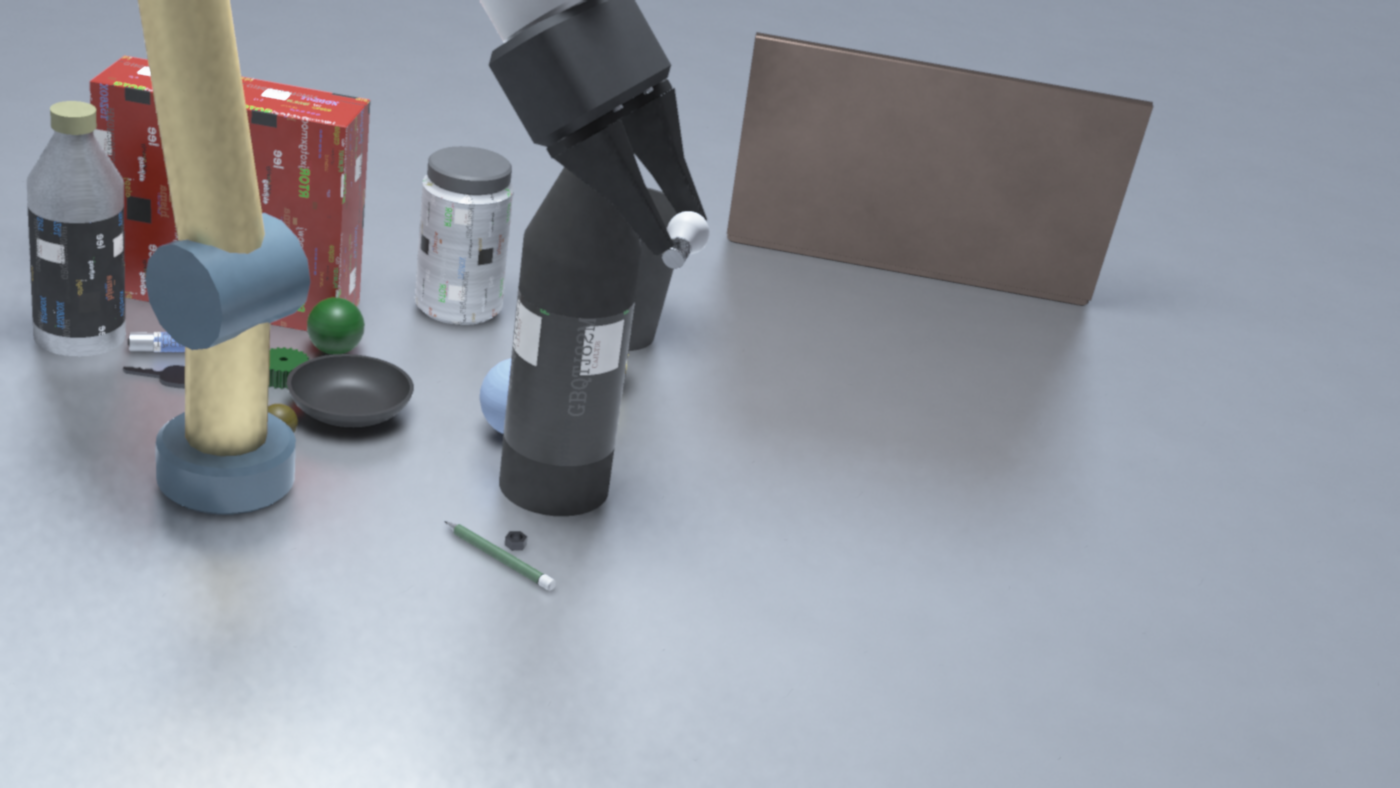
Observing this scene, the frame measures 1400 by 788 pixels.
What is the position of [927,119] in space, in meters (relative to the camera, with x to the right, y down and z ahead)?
(0.193, -0.232, 1.527)

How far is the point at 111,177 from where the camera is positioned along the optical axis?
4.152 feet

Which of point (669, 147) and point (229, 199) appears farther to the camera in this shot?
point (229, 199)

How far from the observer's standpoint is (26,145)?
1.61m

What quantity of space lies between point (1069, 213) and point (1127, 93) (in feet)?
2.28

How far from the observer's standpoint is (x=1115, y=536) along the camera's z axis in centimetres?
128.7

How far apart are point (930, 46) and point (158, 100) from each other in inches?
53.57

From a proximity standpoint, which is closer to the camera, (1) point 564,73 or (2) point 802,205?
(1) point 564,73

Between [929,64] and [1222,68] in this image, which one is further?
[1222,68]

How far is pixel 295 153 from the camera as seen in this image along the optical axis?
131.6cm

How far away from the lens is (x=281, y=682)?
3.352 ft

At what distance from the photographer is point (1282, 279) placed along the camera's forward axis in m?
1.75

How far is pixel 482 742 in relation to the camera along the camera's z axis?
1001 mm

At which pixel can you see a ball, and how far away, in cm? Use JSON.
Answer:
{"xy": [335, 326], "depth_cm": 133.3}

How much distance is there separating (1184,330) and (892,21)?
84.8 cm

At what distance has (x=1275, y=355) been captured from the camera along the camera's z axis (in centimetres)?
159.3

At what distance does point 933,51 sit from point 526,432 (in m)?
1.21

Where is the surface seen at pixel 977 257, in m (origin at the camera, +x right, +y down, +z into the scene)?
(0.248, -0.122, 1.610)

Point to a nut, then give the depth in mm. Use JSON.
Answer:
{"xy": [516, 540], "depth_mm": 1166}
